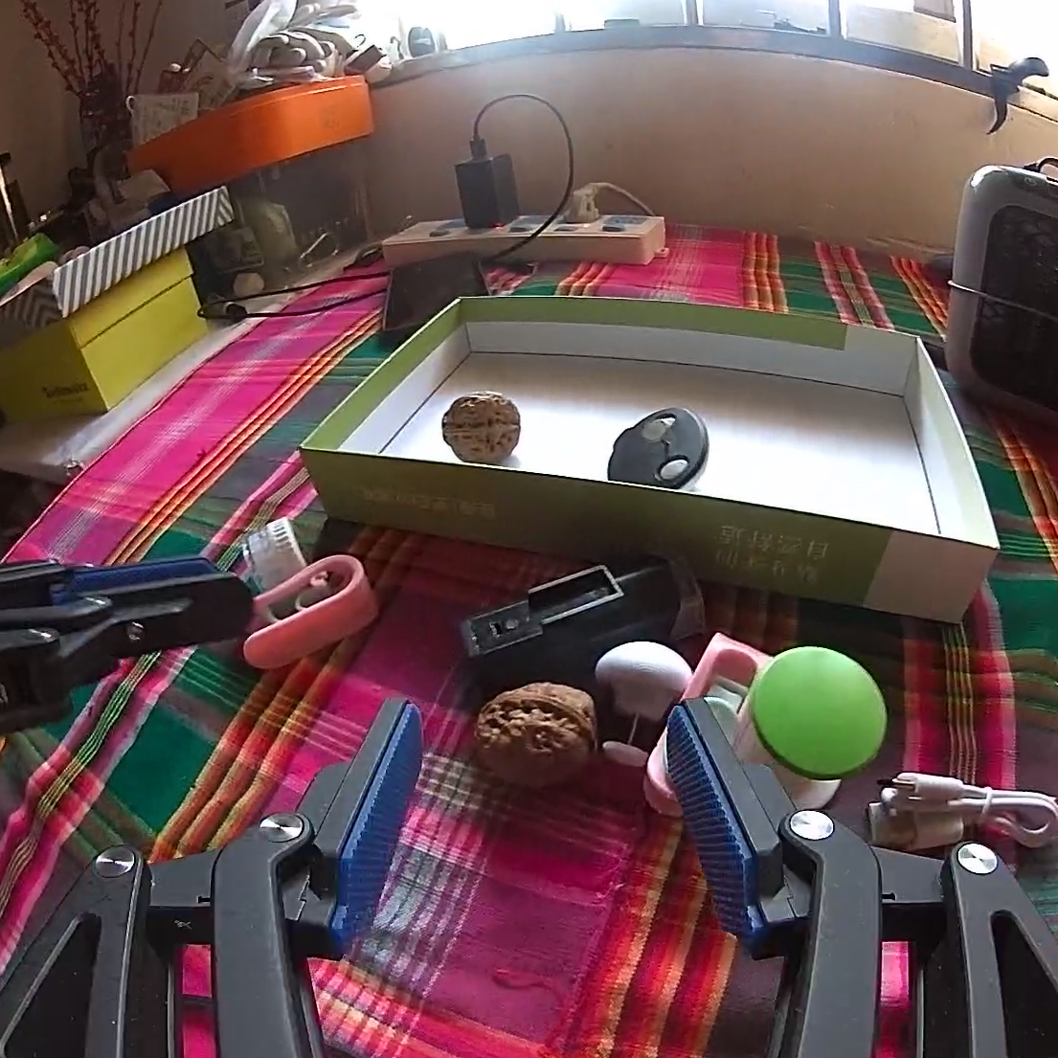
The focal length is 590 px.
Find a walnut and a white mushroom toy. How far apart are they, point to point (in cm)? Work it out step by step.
Walnut: pixel (534, 731), depth ≈ 13.1 cm
White mushroom toy: pixel (644, 679), depth ≈ 14.2 cm
Difference in the image plane ≈ 2.9 cm
Depth difference = 14.2 - 13.1 = 1.1 cm
Distance = sqrt(difference in the image plane^2 + depth difference^2) = sqrt(2.9^2 + 1.1^2) = 3.1 cm
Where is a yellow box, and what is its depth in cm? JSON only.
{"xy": [94, 353], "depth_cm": 35.2}
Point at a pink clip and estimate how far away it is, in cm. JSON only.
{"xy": [314, 617], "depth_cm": 17.5}
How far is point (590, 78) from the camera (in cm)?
44.3
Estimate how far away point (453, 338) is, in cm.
29.7
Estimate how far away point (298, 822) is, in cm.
7.6
